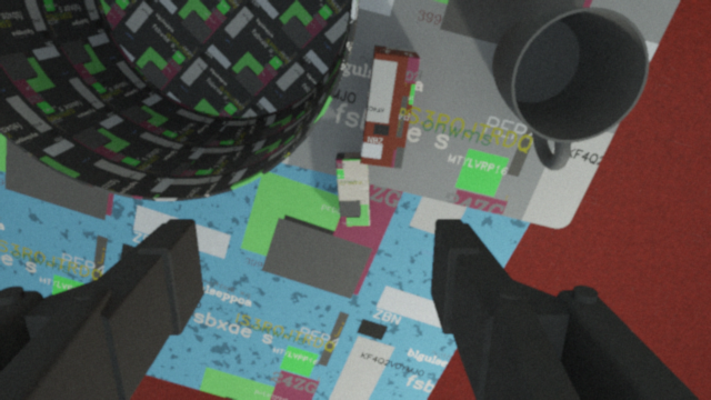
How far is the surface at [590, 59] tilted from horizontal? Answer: 81°
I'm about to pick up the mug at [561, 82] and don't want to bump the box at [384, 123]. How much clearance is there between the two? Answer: 5.2 cm
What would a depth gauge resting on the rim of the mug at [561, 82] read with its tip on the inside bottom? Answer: 7.7 cm
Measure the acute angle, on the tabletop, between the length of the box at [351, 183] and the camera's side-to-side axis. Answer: 87°
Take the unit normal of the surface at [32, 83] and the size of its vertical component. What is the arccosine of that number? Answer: 89°
